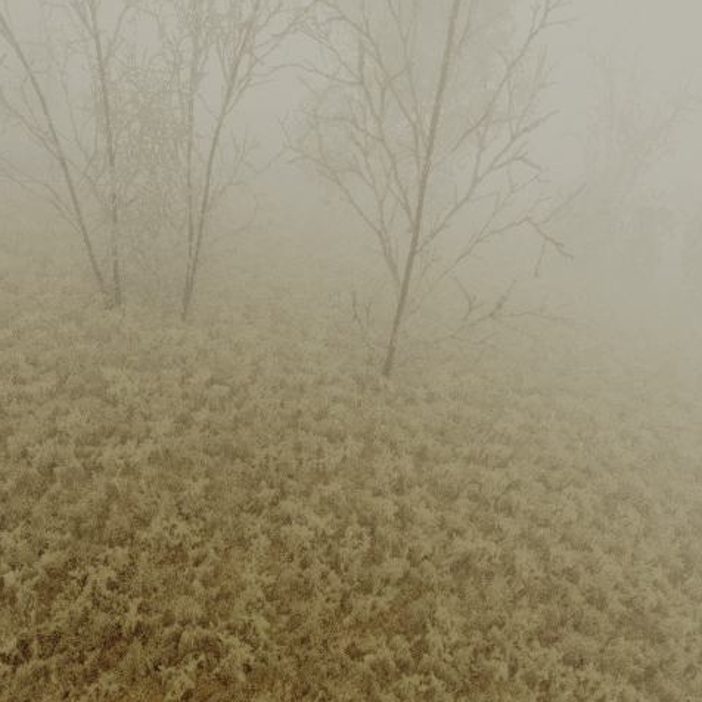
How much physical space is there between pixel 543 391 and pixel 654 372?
17.1ft

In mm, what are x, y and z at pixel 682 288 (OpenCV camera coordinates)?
(17029, -3315, 24048)

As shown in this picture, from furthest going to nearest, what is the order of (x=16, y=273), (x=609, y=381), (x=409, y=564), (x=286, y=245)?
(x=286, y=245)
(x=609, y=381)
(x=16, y=273)
(x=409, y=564)

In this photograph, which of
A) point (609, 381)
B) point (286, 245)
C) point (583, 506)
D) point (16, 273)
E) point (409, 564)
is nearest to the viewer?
point (409, 564)

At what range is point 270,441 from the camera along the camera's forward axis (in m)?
9.91

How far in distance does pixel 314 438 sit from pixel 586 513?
5678 mm

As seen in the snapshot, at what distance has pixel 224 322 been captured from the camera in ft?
45.1

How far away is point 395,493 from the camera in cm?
963

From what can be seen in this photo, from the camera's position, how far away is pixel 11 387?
949 centimetres

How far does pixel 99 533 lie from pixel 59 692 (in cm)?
215

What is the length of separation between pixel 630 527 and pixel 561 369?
6166 mm

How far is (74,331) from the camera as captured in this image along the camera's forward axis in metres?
11.5

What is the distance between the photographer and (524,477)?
10.4m

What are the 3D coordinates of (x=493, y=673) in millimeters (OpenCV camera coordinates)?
(1976, 4417, 7044)

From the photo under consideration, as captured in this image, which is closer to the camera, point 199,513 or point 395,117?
point 199,513

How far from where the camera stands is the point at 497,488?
9512 millimetres

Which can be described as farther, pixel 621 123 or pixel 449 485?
pixel 621 123

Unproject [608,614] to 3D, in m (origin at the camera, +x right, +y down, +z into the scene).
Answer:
(4.22, 4.25, 8.22)

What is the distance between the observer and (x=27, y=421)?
8.63 metres

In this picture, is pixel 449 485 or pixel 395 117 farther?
pixel 395 117

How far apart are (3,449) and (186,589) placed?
4.43m

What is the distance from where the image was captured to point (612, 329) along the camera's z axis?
17096mm
